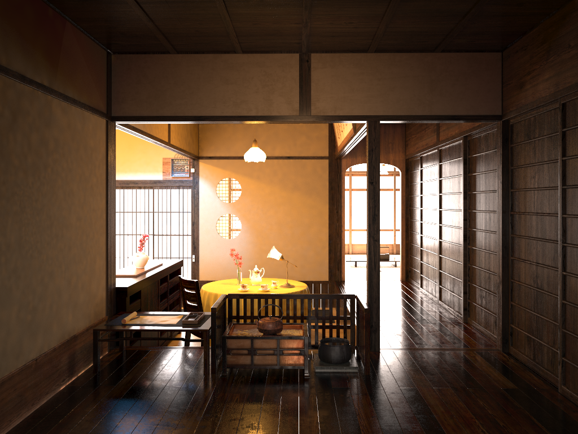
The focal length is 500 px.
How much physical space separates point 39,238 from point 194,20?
1.84 metres

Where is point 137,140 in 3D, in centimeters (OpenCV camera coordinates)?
(-252, -103, 831)

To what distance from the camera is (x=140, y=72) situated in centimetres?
440

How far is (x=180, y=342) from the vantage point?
244 inches

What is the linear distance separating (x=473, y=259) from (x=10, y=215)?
4.28 m

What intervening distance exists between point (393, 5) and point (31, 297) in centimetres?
297

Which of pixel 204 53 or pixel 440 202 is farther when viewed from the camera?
pixel 440 202

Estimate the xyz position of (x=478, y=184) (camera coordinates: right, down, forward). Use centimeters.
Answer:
(193, -18, 508)

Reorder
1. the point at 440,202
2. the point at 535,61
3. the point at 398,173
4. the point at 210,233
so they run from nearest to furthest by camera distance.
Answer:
the point at 535,61, the point at 440,202, the point at 210,233, the point at 398,173

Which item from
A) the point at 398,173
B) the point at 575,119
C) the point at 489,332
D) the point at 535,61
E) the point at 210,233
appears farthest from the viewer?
the point at 398,173

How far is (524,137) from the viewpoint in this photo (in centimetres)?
407

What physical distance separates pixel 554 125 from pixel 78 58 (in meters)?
3.53

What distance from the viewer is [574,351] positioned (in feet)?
10.6

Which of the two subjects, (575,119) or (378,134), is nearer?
(575,119)

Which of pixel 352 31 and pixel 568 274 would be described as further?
pixel 352 31

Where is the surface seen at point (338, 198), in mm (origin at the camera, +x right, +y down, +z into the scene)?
(823, -64, 8240)

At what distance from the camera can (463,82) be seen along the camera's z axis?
4.35 m

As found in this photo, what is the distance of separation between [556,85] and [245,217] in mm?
5573

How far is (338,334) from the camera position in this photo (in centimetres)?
433

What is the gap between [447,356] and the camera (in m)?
4.19

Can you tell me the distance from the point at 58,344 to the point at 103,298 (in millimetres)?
836

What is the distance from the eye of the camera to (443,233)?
6175mm

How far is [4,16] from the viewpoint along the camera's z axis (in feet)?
9.25
